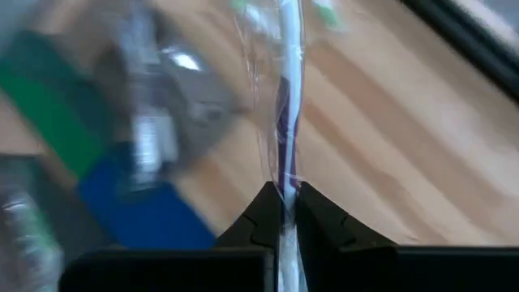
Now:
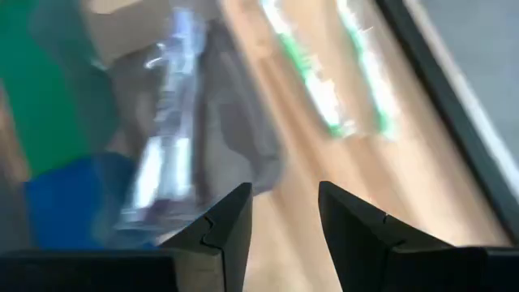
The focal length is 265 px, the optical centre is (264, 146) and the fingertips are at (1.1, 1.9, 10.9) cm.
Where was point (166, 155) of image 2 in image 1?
[154, 129]
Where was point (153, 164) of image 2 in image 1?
[147, 138]
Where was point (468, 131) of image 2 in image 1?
out of view
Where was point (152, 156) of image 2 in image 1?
[145, 132]
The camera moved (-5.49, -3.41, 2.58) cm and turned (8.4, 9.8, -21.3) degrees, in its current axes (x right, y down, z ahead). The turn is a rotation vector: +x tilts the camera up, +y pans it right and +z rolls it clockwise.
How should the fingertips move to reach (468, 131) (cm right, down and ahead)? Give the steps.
Match in image 1: out of view, so can't triangulate
Estimated depth ~ 24.9 cm
Right of the camera ~ 19.5 cm
Down from the camera ~ -1.4 cm
Offset = (right, down, depth) - fingertips = (19.5, -1.4, 24.9) - (1.1, 1.9, 10.9) = (18.4, -3.3, 14.0) cm
Is that point where the fingertips would close? no
